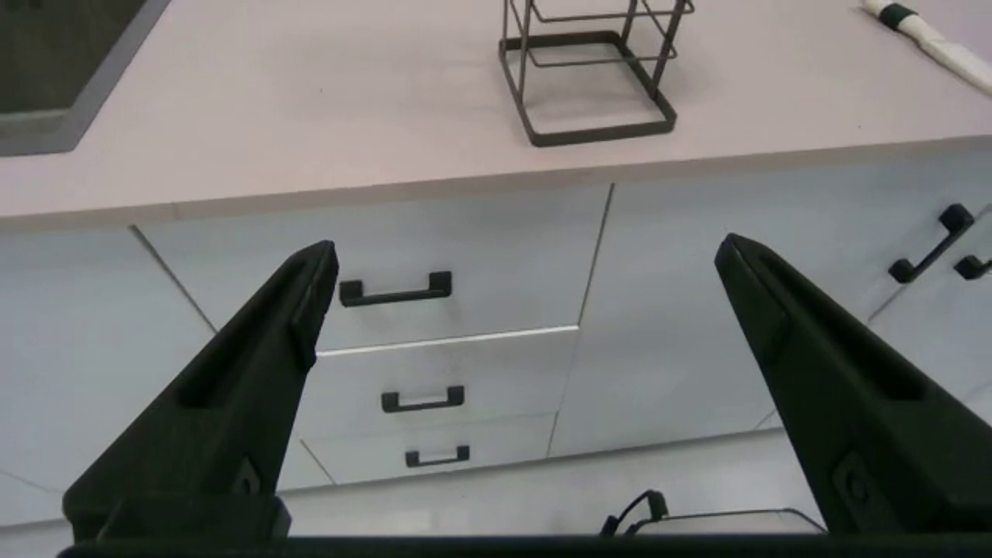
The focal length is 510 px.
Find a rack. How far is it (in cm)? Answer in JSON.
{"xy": [524, 44], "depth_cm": 37.4}
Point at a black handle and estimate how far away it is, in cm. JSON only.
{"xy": [955, 217], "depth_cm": 49.9}
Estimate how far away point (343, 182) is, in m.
0.363
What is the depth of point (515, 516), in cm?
92.5
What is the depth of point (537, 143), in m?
0.384
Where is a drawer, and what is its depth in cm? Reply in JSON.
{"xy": [507, 440], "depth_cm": 80.1}
